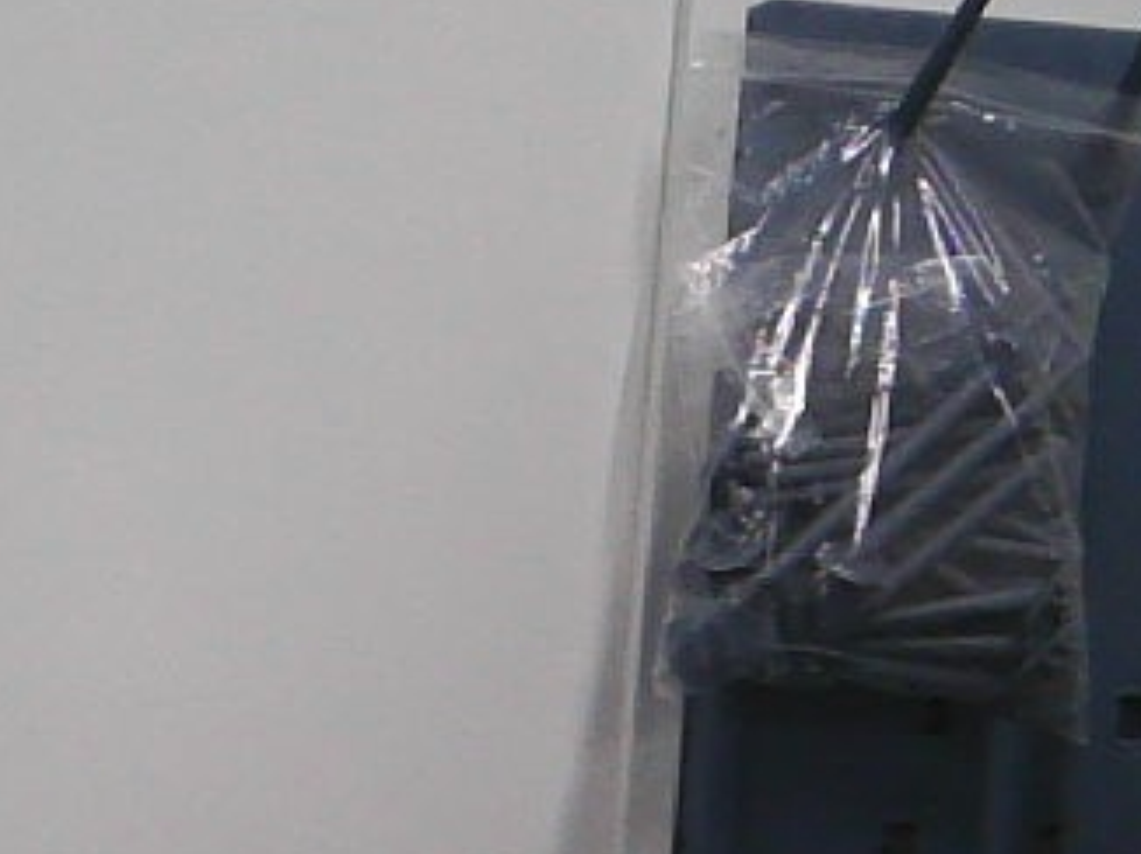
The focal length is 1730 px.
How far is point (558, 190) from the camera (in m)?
0.720
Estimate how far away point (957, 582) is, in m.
0.673
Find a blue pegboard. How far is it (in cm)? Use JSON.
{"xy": [873, 841], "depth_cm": 74.9}
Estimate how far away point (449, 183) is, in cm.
71.1
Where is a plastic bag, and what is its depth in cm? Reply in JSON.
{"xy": [894, 313], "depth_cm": 68.7}
